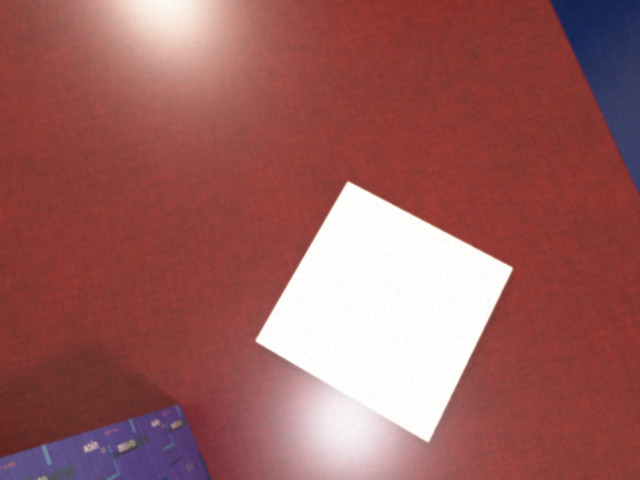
Could you tell me how far apart the tile near (386, 309) and the point at (15, 79) really are (cm)? No need to be exact.
approximately 24 centimeters
How far does the camera sit from the tile near (386, 309) (cm)? No need to be exact.
approximately 25 centimeters
Range to the point at (298, 358) (cm)? No need to be exact.
approximately 24 centimeters
Along the viewing direction, how far away is the point at (114, 187) (cm)? No need to be exact.
approximately 27 centimeters
Quick one: the point at (136, 381) or the point at (15, 79), which is farther out from the camera?
the point at (15, 79)
What is the distance between the camera and the point at (142, 109) (cm)? No need to be exact.
approximately 28 centimeters
What's the camera's distance to the point at (546, 192) (cm)? No need to be exact.
approximately 27 centimeters
